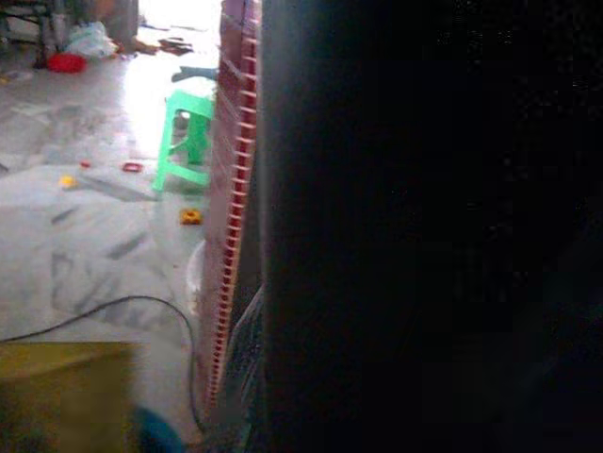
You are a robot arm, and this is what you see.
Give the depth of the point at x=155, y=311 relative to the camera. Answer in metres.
1.026

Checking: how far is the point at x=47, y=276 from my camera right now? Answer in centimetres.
105.5

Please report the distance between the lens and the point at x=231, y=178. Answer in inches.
20.1

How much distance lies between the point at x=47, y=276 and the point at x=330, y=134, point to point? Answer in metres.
1.235

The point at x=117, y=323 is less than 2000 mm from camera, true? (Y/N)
Y.

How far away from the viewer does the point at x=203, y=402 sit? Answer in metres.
0.845

